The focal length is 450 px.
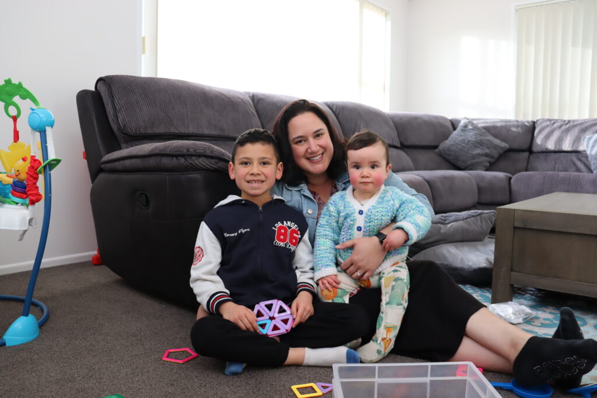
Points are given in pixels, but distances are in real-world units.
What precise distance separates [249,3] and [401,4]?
111 inches

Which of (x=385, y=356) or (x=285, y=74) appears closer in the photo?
(x=385, y=356)

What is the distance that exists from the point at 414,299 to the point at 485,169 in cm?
300

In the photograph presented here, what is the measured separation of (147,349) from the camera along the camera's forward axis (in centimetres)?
128

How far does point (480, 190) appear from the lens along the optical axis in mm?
3473

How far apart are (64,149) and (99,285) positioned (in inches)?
30.9

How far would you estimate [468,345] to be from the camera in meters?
1.15

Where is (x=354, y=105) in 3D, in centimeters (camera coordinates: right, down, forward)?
(42, -70, 339)

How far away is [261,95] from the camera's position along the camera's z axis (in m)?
2.58

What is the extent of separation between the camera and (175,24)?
2900 millimetres

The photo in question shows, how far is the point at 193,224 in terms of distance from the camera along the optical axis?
138 centimetres

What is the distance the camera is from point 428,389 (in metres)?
0.93

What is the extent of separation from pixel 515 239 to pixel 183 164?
1.19 metres

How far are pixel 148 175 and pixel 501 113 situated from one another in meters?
4.72

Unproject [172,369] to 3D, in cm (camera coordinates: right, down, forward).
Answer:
(-32, 43, 115)

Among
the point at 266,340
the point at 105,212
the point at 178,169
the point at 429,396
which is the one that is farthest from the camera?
the point at 105,212

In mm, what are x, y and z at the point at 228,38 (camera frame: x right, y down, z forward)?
(-507, -1167, 3309)

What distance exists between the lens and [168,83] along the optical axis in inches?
83.1

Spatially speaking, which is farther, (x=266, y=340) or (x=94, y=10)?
(x=94, y=10)

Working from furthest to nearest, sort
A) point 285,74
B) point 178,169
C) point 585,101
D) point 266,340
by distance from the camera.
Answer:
1. point 585,101
2. point 285,74
3. point 178,169
4. point 266,340

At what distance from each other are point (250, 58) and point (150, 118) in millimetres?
1764

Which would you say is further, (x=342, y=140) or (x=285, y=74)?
(x=285, y=74)

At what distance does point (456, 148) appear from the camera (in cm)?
387
